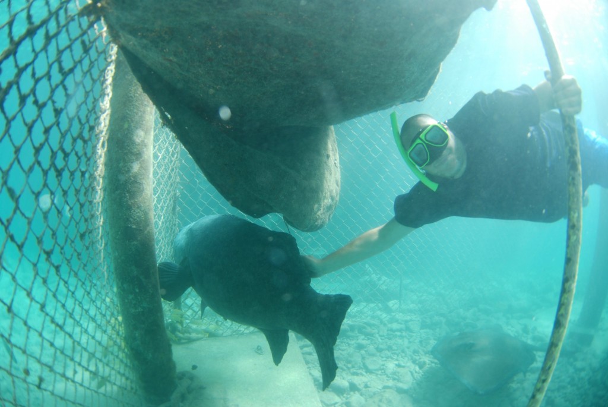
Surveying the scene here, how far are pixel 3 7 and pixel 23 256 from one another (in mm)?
16395

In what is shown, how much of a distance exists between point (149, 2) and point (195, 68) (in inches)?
13.4

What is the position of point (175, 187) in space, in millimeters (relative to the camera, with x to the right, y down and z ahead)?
(-2010, -251, 5051)

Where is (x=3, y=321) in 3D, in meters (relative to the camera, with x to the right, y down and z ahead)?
(-10.00, 3.91, 10.73)

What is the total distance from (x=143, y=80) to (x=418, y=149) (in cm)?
201

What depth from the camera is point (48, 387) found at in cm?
527

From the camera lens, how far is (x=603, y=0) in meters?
12.2

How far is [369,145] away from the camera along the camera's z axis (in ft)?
51.6

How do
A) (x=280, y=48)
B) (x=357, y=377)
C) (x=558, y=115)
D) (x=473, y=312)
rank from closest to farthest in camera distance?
(x=280, y=48) → (x=558, y=115) → (x=357, y=377) → (x=473, y=312)

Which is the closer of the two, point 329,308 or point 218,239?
point 329,308

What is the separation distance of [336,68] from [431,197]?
1900 mm

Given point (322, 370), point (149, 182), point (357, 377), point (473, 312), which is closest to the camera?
point (322, 370)

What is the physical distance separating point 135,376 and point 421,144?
124 inches

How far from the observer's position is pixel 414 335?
822cm

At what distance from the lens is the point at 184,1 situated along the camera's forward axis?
1209 mm

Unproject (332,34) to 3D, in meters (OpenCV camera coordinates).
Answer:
(0.12, -0.73, 1.40)

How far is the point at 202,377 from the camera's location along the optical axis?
11.3 feet

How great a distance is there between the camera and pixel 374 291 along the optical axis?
10312mm

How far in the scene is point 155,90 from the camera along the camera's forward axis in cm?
164

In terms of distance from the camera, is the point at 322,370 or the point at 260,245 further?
the point at 260,245

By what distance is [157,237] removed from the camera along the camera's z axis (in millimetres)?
4184

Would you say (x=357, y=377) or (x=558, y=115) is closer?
(x=558, y=115)

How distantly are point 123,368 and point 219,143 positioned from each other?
7.74 feet
